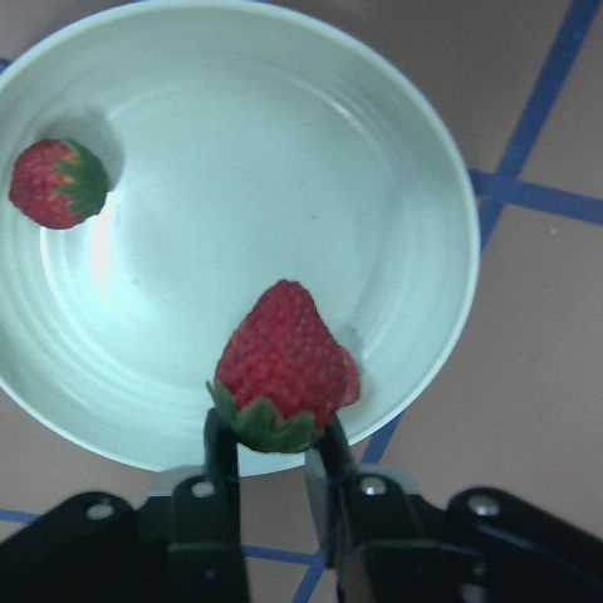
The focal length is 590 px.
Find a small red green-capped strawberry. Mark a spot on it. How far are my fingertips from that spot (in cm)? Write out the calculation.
Where the fingertips would meet: pixel (273, 442), depth ≈ 15.9 cm
Small red green-capped strawberry: pixel (60, 182), depth ≈ 19.6 cm
Forward = object depth − fingertip depth = 19.6 − 15.9 = 3.7 cm
Right of the fingertips ≈ -6.8 cm
Down from the fingertips ≈ -7.8 cm
Straight-line distance = √(forward² + right² + down²) = √(3.7² + (-6.8)² + (-7.8)²) = 11.0 cm
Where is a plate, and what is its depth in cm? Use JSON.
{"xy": [269, 153], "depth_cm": 21.5}
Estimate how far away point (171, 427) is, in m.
0.27
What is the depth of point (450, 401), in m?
0.28
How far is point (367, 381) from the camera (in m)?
0.26
